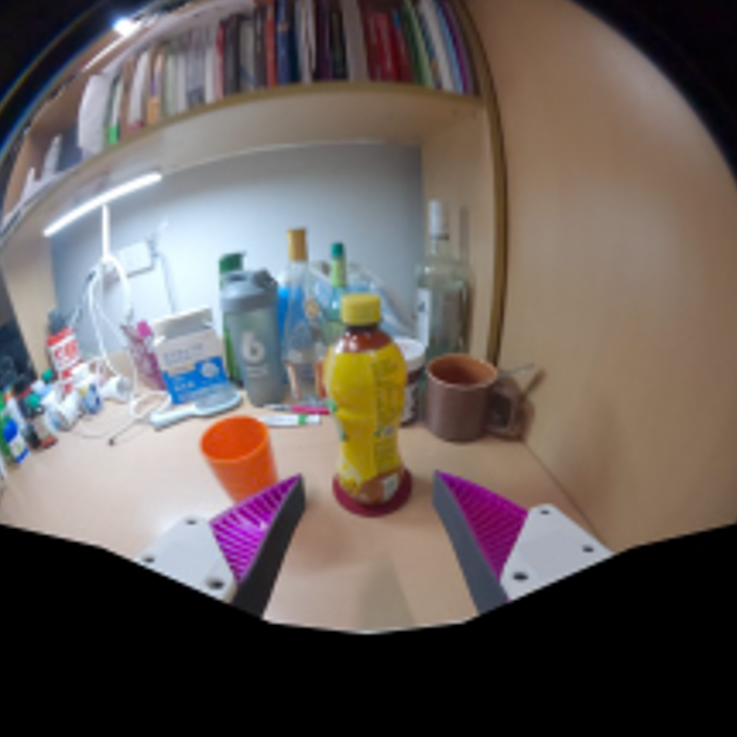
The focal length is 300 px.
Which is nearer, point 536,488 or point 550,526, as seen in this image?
point 550,526

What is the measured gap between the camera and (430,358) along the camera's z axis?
0.46 m

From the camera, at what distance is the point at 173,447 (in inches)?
15.11

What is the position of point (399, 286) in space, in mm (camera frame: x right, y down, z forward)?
(76, -203, 718)

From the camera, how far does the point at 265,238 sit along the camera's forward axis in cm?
61.4

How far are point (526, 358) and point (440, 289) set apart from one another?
0.16 metres

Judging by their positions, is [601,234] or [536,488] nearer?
[601,234]

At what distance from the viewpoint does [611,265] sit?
0.622 ft

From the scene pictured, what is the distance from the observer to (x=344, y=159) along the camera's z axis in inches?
21.78

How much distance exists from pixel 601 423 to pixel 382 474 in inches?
9.11

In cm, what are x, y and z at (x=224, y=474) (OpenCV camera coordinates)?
(-13.9, 10.3, 25.3)

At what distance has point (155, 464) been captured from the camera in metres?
0.34

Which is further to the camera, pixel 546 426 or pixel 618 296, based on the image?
pixel 546 426

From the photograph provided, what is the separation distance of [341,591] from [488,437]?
28.9 centimetres

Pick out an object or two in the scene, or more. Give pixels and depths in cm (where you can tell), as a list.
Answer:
- orange cup (241, 454)
- brown mug (464, 399): 35.6 cm
- wooden desk (635, 461)
- yellow bottle (371, 406): 22.6 cm
- dark red coaster (371, 509): 29.3 cm
- blue box (193, 358): 48.0 cm

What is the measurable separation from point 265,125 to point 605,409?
0.58 m

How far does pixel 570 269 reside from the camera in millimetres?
247

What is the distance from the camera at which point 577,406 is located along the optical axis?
26.7cm
